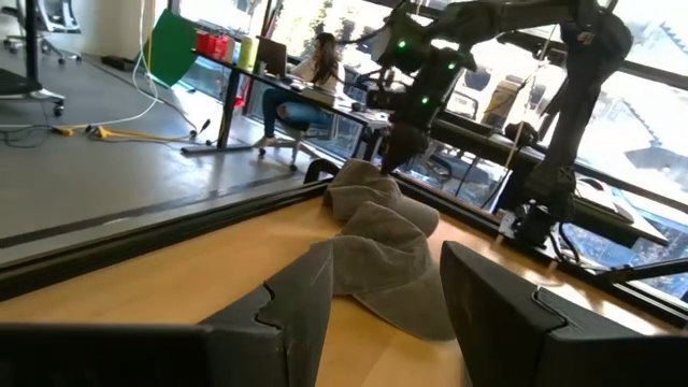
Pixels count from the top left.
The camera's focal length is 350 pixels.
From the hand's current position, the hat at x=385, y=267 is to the right.
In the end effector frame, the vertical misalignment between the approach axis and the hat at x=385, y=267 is fifteen centimetres down.
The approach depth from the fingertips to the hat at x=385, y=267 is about twenty-four centimetres.
